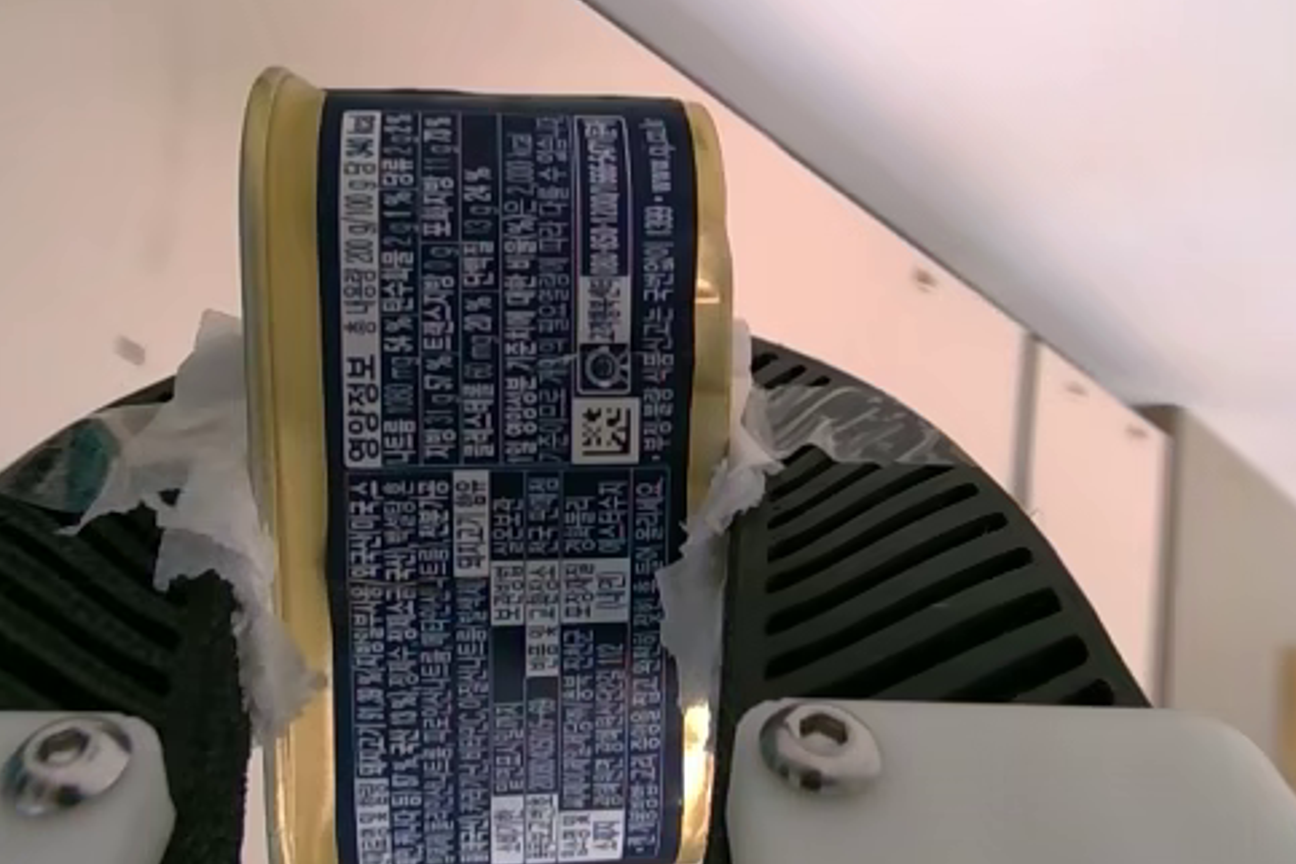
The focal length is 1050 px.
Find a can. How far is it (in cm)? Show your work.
Location: (487, 277)
Edges: (255, 490), (713, 470)
Apparent size = sqrt((713 - 255)^2 + (490 - 470)^2) = 458 px
Actual size: about 4.5 cm
Distance from the camera = focal length * actual size / apparent size = 1050 * 4.5 / 458 = 10.3 cm
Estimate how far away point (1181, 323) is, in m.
0.789
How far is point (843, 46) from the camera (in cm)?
55.5
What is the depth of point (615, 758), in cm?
11.0
